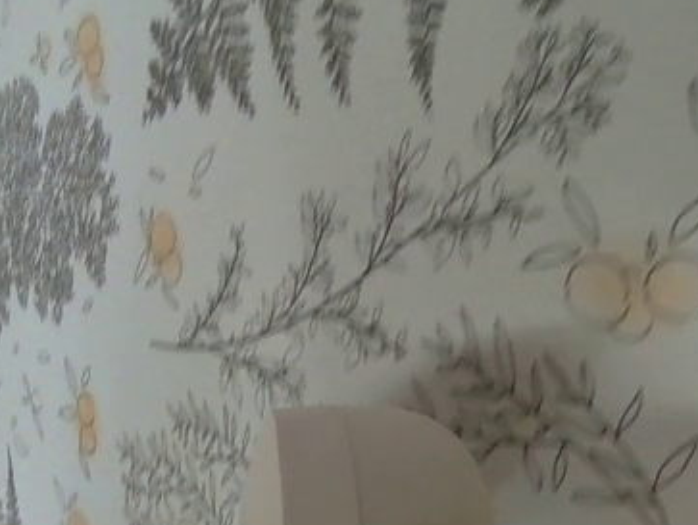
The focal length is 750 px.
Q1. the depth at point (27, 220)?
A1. 8.8 in.

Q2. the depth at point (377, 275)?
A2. 5.0 in.

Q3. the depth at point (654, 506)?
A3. 3.7 in.

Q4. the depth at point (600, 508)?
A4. 3.9 in.

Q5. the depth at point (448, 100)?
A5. 4.6 in.

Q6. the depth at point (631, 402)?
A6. 3.8 in.

